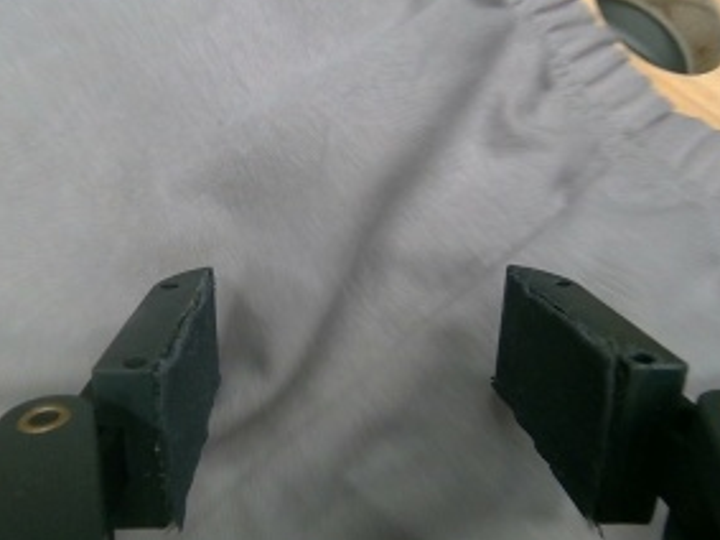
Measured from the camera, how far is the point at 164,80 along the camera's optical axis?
0.465ft

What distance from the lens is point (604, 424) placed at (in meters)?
0.074

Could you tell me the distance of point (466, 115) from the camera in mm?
159

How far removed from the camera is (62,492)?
2.05 inches

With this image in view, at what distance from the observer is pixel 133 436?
0.066 m

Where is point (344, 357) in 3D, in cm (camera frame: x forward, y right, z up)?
(11.3, -0.3, -1.8)

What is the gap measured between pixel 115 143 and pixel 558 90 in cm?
12.9

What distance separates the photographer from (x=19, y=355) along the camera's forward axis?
10.0 cm

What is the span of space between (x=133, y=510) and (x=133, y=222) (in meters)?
0.072

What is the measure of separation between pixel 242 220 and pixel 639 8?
0.181 metres

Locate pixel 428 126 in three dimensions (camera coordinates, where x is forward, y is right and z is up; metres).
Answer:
(0.153, 0.018, 0.039)

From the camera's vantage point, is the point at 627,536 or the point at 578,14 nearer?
the point at 627,536

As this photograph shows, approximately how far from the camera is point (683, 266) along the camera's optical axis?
15.4 centimetres

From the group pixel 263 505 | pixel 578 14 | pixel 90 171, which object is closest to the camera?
pixel 263 505

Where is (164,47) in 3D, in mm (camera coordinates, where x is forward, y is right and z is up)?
(146, -54, 61)

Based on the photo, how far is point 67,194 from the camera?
0.122 meters

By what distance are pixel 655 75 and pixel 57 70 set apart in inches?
7.07

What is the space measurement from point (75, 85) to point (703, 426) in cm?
14.8

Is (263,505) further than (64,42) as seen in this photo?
No

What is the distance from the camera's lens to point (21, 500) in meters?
0.051

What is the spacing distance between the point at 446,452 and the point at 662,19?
0.643 ft

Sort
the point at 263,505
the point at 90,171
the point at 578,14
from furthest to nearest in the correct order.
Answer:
the point at 578,14 > the point at 90,171 > the point at 263,505

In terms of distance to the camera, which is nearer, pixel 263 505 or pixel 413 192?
pixel 263 505
